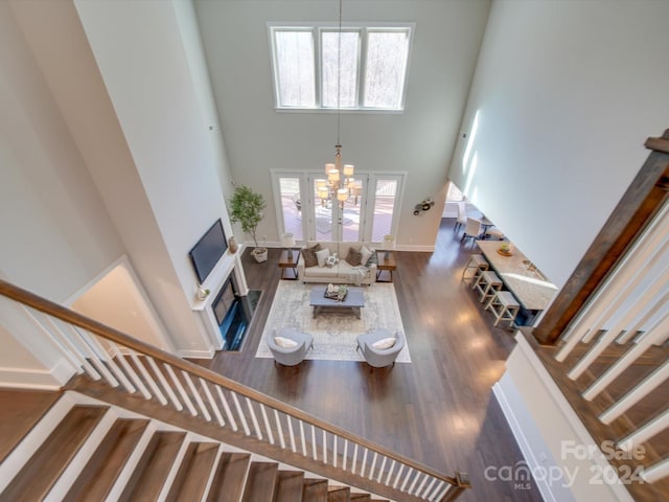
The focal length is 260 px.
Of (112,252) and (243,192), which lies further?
(243,192)

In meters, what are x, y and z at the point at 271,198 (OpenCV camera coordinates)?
(-1.68, -1.40, 6.88)

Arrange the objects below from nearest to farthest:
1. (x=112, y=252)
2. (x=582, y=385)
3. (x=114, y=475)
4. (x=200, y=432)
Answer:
1. (x=582, y=385)
2. (x=114, y=475)
3. (x=200, y=432)
4. (x=112, y=252)

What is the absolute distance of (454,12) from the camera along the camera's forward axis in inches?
191

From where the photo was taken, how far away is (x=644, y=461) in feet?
3.59

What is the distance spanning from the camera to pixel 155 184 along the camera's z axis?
305cm

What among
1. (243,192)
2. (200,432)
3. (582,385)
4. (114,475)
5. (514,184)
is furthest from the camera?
(243,192)

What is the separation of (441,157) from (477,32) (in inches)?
91.5

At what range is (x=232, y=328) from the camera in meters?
5.01

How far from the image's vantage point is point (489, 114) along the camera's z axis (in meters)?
4.75

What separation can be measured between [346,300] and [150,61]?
15.1 feet

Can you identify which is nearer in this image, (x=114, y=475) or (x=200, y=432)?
(x=114, y=475)

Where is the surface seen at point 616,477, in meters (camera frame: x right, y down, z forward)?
(1.17, 0.94, 1.08)

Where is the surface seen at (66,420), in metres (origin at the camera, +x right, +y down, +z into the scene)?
(-1.82, 1.15, 1.76)

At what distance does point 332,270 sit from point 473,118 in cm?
438

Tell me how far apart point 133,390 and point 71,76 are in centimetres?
281

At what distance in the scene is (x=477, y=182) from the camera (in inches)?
201

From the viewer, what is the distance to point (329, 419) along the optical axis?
3.66 meters

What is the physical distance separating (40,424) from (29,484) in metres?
0.31

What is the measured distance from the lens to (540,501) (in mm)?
3012

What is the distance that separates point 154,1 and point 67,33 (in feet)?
4.53

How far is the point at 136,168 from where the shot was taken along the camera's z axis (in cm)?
277

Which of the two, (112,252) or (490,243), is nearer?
(112,252)
